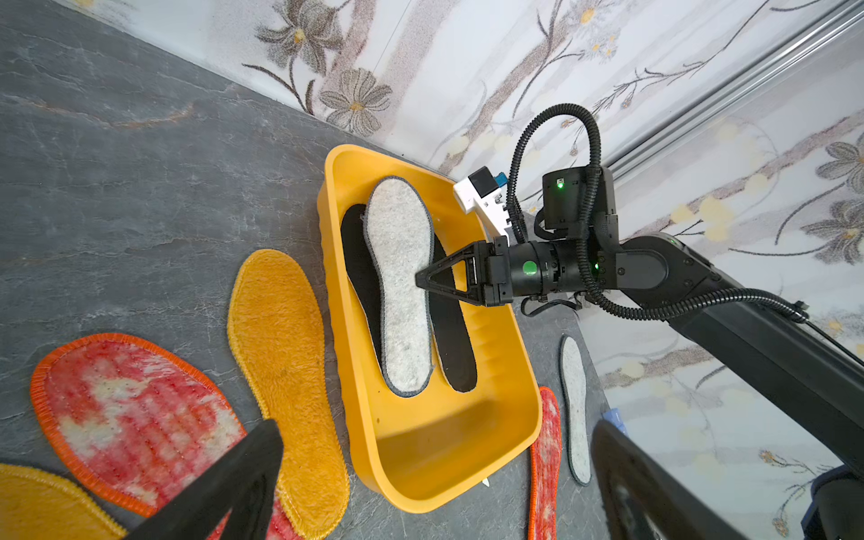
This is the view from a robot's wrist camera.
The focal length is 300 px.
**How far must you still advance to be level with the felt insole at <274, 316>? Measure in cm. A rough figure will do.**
17

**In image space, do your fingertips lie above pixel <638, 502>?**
yes

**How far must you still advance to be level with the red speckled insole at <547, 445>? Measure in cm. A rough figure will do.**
23

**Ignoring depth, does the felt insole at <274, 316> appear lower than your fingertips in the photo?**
no

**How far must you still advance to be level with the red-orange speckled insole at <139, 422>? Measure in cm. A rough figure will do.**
7

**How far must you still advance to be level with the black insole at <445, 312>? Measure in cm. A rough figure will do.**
28

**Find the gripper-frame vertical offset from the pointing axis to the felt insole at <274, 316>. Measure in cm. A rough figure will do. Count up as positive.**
-8

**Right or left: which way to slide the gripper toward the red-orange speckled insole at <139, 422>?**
left

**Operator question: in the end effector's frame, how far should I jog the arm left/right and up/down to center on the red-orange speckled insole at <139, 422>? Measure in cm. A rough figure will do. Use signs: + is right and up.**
(-20, -9)

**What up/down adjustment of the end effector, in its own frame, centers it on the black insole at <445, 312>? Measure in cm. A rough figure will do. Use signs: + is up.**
-15

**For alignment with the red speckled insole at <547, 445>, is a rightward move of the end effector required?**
yes

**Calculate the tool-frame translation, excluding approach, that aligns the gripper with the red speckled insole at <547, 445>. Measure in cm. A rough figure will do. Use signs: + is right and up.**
(16, -34)

